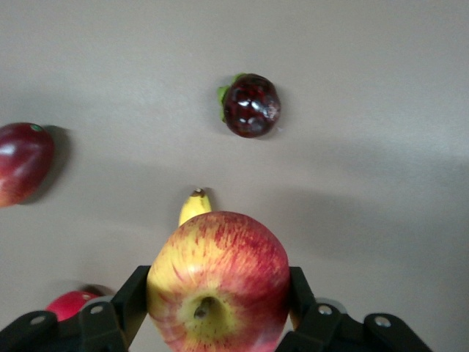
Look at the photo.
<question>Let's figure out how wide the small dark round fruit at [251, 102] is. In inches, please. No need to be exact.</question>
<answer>approx. 2 inches</answer>
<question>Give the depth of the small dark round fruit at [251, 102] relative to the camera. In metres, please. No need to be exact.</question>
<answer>approx. 0.26 metres</answer>
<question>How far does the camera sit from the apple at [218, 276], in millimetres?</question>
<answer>approx. 120 millimetres</answer>
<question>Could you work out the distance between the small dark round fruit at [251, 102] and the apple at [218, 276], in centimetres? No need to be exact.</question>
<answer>approx. 18 centimetres</answer>
